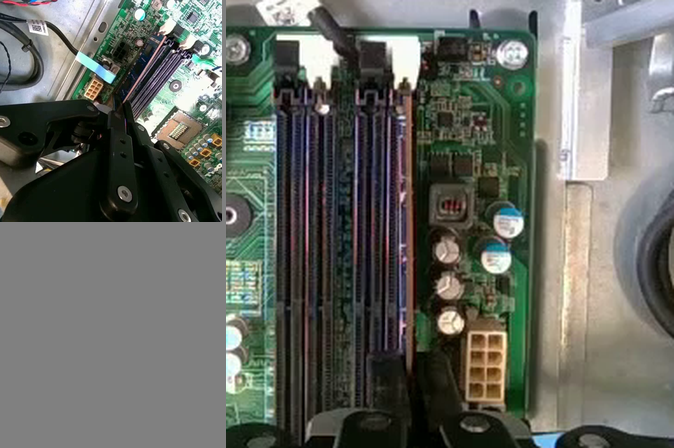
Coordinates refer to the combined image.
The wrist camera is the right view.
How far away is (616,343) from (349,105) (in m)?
0.106

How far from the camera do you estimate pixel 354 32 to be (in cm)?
17.8

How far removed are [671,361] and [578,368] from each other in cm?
2.8

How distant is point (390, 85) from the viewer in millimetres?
165

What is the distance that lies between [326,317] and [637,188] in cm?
9.6

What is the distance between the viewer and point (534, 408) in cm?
20.9

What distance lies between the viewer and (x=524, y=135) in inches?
7.29

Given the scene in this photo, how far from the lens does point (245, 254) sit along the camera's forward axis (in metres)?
0.180

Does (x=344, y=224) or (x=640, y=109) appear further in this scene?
(x=640, y=109)

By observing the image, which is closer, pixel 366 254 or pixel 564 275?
pixel 366 254

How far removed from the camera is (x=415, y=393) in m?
0.150

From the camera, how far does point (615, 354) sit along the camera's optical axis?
213 millimetres

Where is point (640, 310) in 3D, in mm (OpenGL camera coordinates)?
(54, -25, -212)

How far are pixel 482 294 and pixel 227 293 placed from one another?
0.068 m

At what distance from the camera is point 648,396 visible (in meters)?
0.217

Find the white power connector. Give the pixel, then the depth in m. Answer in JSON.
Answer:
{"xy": [482, 359], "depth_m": 0.182}

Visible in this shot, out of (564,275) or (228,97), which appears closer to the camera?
(228,97)

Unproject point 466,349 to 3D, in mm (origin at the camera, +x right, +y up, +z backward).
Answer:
(4, -31, -181)
